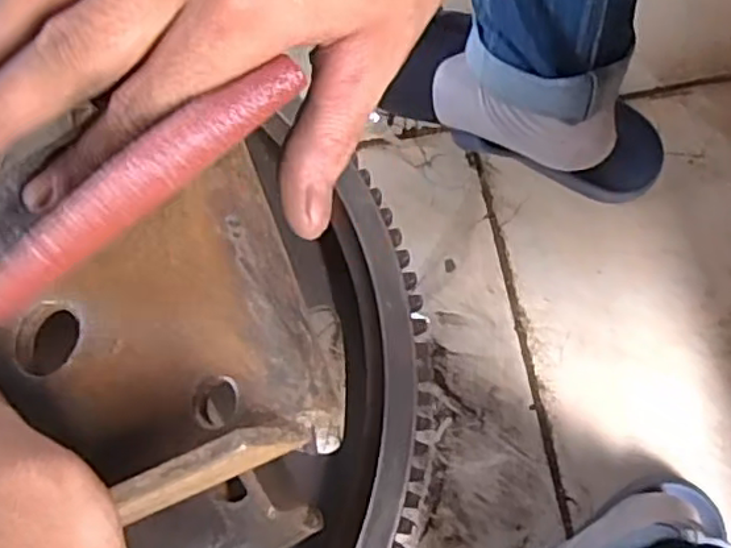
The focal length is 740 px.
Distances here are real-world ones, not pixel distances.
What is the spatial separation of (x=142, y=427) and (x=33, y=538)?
47 mm

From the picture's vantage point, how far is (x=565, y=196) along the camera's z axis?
0.632m

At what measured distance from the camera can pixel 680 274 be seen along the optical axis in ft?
2.020

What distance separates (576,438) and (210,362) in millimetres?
456

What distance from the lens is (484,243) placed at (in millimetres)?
626

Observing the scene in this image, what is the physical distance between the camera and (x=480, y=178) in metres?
0.641

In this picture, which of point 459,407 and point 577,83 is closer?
point 577,83

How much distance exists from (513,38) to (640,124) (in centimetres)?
16.4

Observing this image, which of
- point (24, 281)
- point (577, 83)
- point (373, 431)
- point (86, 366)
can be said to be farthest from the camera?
point (577, 83)

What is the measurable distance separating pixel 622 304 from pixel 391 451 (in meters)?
0.414

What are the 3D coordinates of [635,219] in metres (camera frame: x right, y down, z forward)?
(0.229, -0.046, 0.627)

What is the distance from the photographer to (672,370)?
1.959 ft

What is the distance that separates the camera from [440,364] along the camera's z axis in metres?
0.601

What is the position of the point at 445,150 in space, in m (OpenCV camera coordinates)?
(0.070, -0.108, 0.644)

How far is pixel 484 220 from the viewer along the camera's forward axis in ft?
2.073

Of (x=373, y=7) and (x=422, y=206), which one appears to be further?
(x=422, y=206)

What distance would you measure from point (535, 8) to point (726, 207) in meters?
0.277

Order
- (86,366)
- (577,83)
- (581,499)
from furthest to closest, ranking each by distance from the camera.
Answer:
(581,499) > (577,83) > (86,366)

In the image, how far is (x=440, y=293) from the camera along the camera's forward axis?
2.017ft

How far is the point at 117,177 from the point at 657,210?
0.545 metres

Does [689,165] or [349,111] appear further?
[689,165]

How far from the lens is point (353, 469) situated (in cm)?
26.6

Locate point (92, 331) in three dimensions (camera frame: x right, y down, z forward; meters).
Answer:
(-0.076, 0.016, 0.207)
